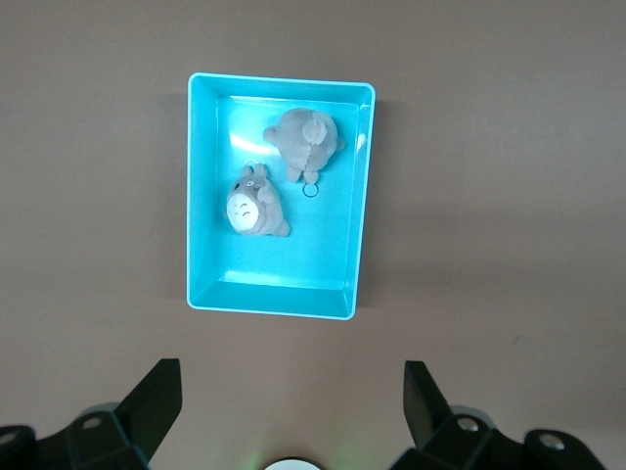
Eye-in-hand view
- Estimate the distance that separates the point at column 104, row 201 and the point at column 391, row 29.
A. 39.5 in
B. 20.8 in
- B
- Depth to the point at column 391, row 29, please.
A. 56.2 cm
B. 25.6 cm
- A
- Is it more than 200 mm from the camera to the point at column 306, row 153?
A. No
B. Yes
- B
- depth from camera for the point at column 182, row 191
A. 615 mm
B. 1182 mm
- A
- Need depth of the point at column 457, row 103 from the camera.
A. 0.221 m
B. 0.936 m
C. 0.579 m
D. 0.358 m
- C
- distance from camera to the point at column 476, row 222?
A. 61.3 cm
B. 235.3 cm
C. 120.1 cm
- A
